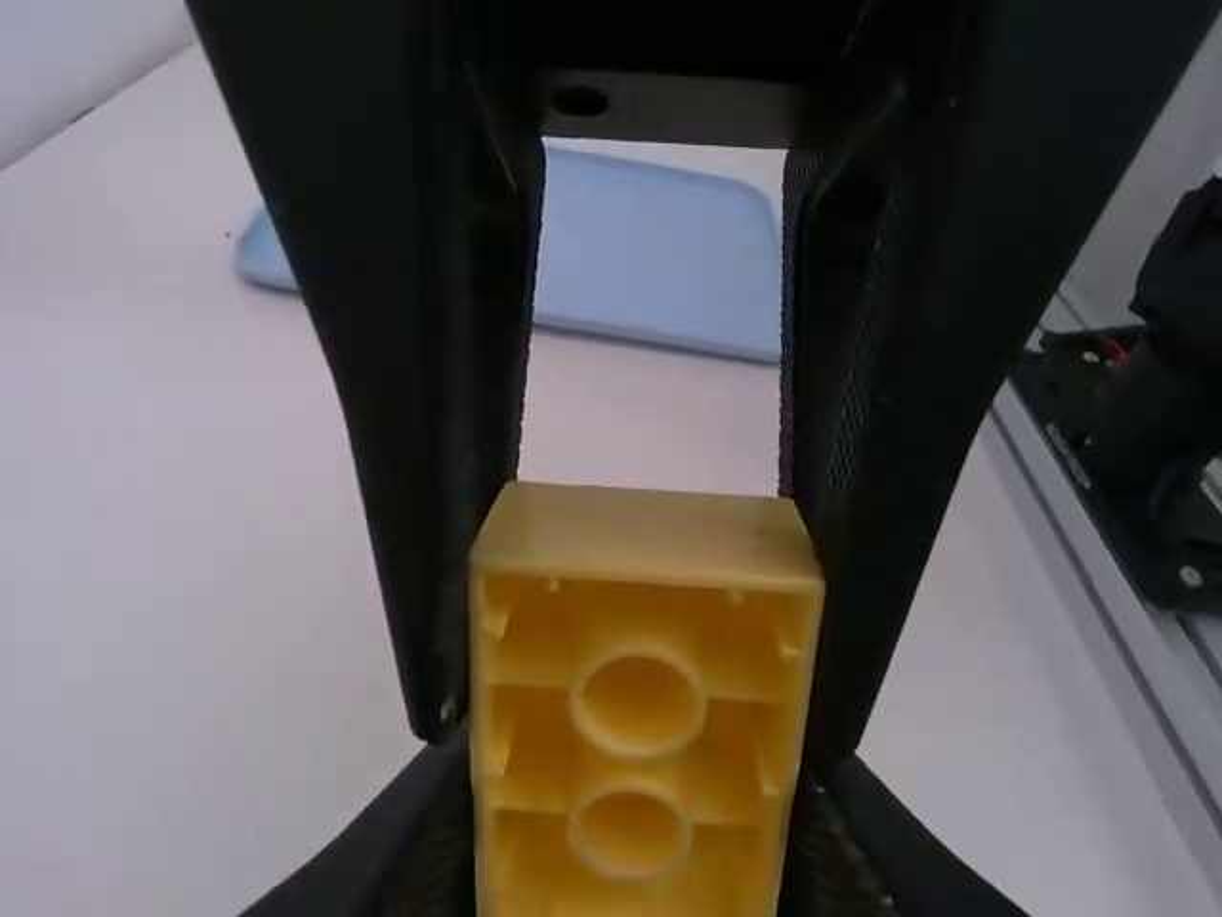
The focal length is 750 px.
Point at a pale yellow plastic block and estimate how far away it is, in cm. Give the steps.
Location: (646, 619)
Opposite edges: (474, 700), (806, 700)
Apparent size = 806 - 474 = 332 px
True size ≈ 3.1 cm
Distance = focal length * true size / apparent size = 750 * 3.1 / 332 = 7.0 cm
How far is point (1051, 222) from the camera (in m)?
0.052
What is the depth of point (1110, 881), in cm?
28.9
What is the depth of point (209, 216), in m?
0.508
